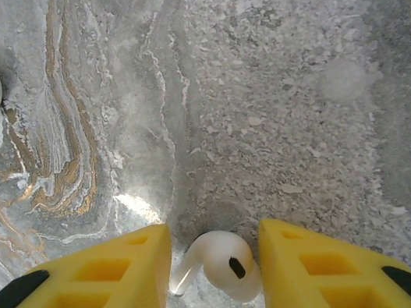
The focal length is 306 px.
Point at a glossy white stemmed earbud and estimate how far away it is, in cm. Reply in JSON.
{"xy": [224, 263], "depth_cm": 8.8}
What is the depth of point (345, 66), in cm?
8.2
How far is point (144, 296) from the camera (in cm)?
6.2
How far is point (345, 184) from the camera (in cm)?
8.6
